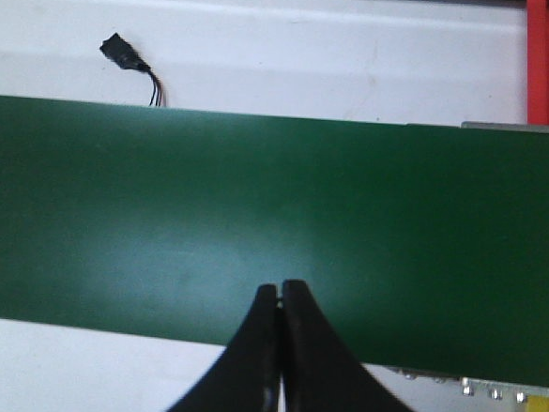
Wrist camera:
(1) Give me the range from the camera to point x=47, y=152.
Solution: approx. 12.0 in
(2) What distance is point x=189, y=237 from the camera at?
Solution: approx. 11.1 in
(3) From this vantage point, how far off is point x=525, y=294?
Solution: approx. 10.2 in
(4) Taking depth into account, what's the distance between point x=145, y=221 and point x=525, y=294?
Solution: approx. 8.8 in
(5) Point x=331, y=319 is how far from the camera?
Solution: approx. 10.4 in
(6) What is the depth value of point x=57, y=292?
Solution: approx. 11.1 in
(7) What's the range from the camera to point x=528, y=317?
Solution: approx. 10.1 in
